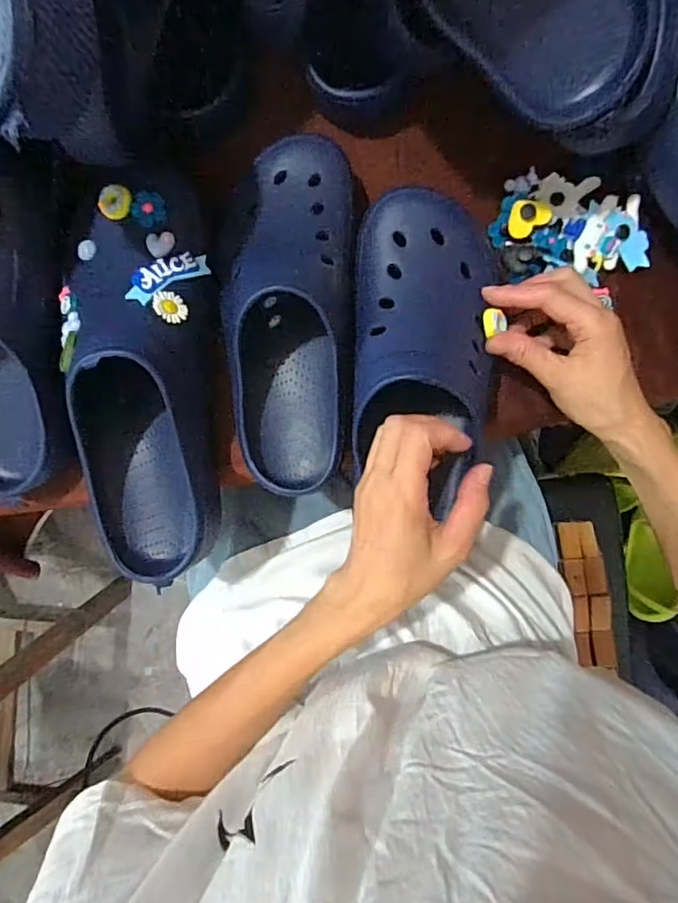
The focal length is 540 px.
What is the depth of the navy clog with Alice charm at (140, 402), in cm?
38.5
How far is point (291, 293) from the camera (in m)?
0.352
